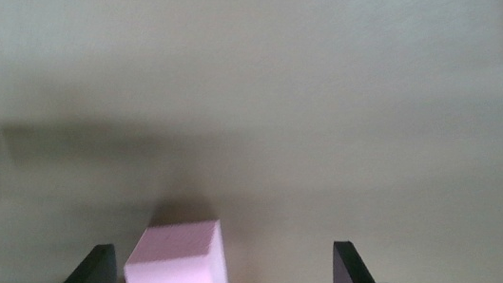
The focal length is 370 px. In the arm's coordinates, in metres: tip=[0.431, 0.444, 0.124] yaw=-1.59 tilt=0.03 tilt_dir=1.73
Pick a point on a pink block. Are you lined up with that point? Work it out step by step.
Pink block: at (176, 265)
Going straight down, the gripper lands at: (239, 171)
Error right in the image ≈ -0.038 m
Error up in the image ≈ -0.044 m
Image right, in the arm's axes = (cos(yaw), sin(yaw)) = (cos(-1.59), sin(-1.59)) = (-0.019, -1.000)
Image up, in the arm's axes = (-sin(yaw), cos(yaw)) = (1.000, -0.019)
Move = error right × image right + error up × image up = -0.038 × (-0.019, -1.000) + (-0.044) × (1.000, -0.019) = (-0.043, 0.039) m
New position = tip + move = (0.431, 0.444) + (-0.043, 0.039) = (0.388, 0.483) m
Distance to move = √((-0.043)² + 0.039²) = 0.058 m
Lined up (within 0.02 m)? 0.058 ≥ 0.02, so no
